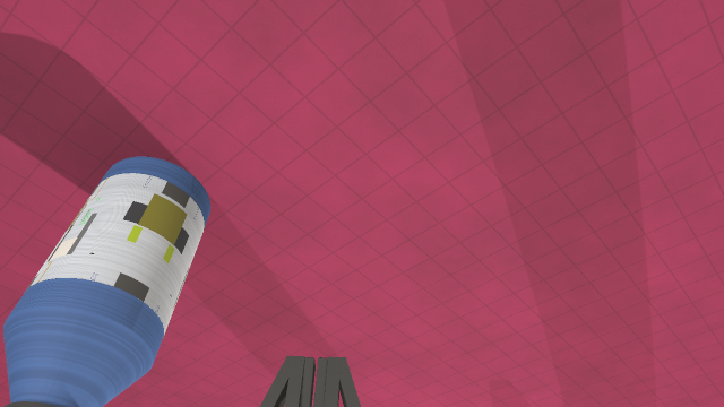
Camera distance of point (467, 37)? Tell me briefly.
From the lens, point (467, 37) is about 21.4 cm away.
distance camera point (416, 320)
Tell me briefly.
In camera coordinates, point (416, 320) has a depth of 36.2 cm.
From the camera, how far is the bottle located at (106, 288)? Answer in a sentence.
The photo places the bottle located at (106, 288) at a depth of 19.9 cm.
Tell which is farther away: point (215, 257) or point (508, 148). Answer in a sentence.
Given point (215, 257) and point (508, 148), the farther one from the lens is point (215, 257).
